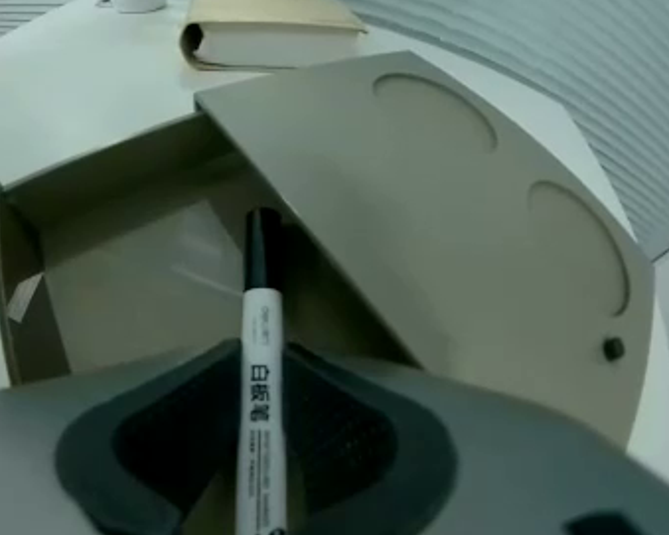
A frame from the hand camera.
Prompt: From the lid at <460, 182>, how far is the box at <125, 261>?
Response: Roughly 164 millimeters in a straight line.

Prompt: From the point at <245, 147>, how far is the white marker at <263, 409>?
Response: Roughly 107 millimeters in a straight line.

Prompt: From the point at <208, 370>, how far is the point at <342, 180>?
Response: Roughly 86 millimeters in a straight line.

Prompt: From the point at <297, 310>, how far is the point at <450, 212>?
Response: Roughly 80 millimeters in a straight line.

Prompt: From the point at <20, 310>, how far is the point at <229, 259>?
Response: Roughly 91 millimeters in a straight line.

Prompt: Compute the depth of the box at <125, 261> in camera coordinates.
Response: The box at <125, 261> sits about 118 millimeters away.

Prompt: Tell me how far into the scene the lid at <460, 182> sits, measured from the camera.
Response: I'd estimate 138 millimeters.

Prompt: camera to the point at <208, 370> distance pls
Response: The camera is 88 millimeters from the point at <208, 370>.

